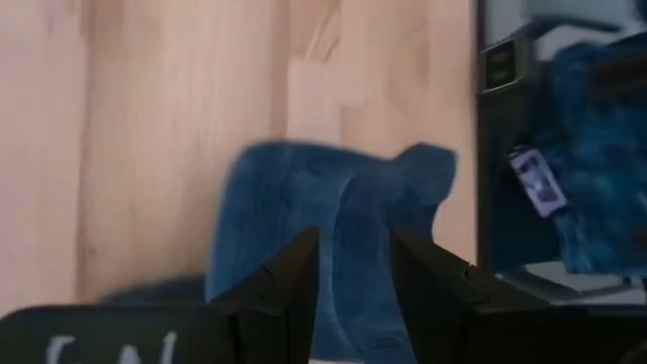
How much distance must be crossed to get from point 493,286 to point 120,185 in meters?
0.236

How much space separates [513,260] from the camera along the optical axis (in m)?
0.347

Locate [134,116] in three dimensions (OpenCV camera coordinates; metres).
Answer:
(-0.134, -0.048, 0.228)

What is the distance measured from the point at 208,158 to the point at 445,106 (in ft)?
0.768

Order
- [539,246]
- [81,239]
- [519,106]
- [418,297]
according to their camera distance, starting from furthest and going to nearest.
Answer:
1. [539,246]
2. [519,106]
3. [81,239]
4. [418,297]

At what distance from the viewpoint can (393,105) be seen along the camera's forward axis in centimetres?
30.9

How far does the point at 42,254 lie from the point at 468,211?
0.352m

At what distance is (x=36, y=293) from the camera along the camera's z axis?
202 millimetres

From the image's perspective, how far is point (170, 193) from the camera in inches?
9.21

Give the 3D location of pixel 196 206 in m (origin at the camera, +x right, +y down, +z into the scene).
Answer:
(-0.095, 0.016, 0.240)

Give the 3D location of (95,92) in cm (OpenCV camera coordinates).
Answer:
(-15.7, -6.3, 22.0)

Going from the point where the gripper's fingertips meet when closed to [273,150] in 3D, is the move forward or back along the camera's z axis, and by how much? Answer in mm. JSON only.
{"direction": "forward", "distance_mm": 149}

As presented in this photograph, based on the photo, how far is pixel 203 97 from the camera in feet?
0.807

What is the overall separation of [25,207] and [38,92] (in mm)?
74

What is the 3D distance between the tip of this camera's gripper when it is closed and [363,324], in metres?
0.187

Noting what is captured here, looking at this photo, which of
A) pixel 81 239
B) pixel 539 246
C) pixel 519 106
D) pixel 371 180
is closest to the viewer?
pixel 81 239

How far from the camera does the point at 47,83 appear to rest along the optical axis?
0.210 m

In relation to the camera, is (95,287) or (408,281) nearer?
(408,281)

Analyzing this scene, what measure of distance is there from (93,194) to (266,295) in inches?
8.33

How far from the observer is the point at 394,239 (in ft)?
0.316

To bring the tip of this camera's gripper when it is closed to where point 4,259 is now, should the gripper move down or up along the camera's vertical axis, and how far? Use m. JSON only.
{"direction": "down", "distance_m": 0.026}

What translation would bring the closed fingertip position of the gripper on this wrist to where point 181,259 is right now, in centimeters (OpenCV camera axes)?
(-11.4, 3.4, 12.5)

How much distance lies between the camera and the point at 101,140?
0.721ft

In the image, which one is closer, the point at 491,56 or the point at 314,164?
the point at 314,164

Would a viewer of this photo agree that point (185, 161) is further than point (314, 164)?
No

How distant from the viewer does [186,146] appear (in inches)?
9.43
